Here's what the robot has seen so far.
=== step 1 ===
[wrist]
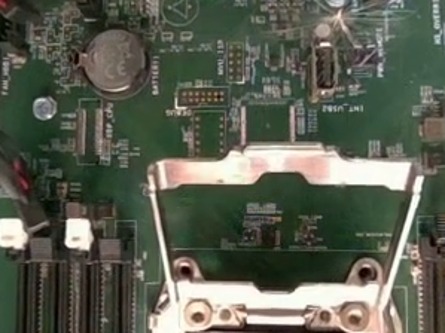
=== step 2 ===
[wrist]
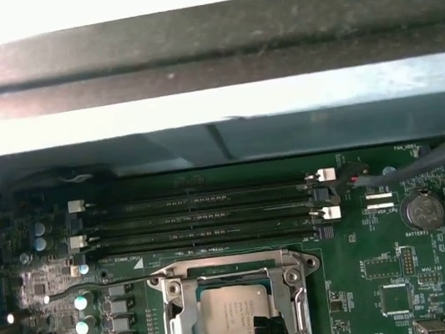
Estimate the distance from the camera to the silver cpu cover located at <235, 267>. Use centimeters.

19.3

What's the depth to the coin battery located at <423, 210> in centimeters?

18.2

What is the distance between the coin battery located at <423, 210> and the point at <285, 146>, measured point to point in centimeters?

8.8

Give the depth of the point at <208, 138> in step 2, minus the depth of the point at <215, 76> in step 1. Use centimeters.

-6.8

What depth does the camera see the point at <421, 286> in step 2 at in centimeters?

18.4

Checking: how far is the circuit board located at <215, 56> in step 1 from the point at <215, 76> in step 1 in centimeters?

0.7

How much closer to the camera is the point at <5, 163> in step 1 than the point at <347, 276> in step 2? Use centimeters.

4.1

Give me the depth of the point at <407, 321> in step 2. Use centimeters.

18.3

